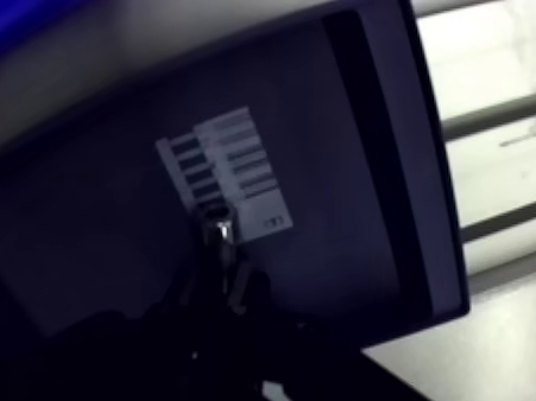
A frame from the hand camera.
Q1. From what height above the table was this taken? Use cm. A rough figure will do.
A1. about 15 cm

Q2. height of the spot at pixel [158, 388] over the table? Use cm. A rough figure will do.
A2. about 8 cm

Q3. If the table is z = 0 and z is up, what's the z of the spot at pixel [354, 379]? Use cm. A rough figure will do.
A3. about 8 cm

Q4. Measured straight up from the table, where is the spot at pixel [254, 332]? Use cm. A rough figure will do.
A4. about 6 cm

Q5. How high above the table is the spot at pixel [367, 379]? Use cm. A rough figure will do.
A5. about 8 cm

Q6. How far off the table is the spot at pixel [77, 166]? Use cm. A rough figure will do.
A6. about 0 cm

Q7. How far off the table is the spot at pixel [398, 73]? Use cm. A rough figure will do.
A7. about 2 cm

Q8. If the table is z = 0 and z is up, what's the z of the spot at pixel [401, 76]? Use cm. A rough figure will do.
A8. about 2 cm

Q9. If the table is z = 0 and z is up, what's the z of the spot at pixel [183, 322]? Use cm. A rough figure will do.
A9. about 5 cm

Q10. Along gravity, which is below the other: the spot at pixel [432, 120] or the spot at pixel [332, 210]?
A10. the spot at pixel [332, 210]

